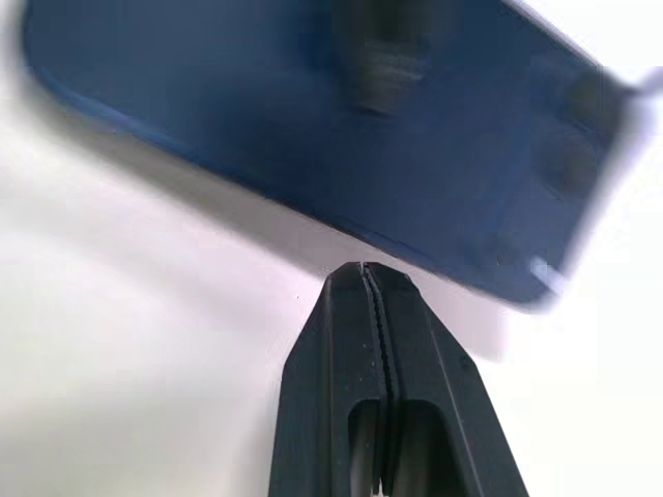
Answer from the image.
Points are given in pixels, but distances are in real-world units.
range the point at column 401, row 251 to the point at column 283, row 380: 2.2 inches.
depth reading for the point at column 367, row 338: 2.6 inches.
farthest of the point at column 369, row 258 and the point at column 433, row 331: The point at column 369, row 258.
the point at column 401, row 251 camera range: 4.2 inches.
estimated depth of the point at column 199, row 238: 4.2 inches.
